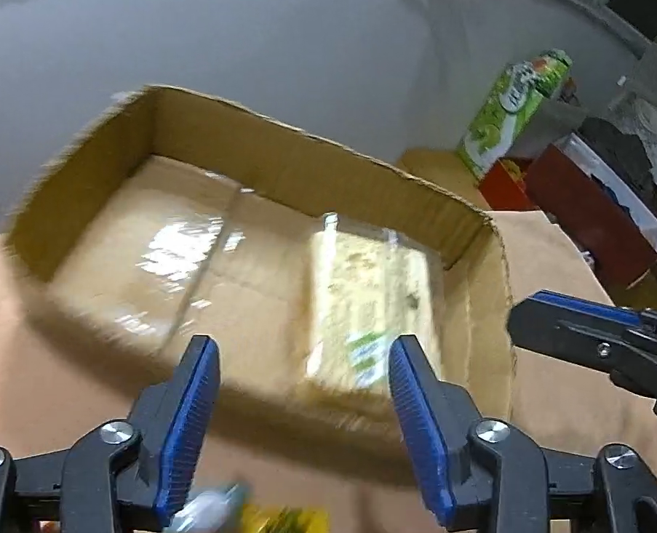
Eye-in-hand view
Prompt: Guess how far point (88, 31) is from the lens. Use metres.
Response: 0.469 metres.

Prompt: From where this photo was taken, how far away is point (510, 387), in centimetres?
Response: 21.1 centimetres.

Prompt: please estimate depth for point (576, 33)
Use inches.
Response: 29.9 inches.

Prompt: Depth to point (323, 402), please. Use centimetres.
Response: 21.9 centimetres.

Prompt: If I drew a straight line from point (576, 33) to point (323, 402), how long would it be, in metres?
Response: 0.949 metres.

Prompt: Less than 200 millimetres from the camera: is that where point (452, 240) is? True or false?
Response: False.

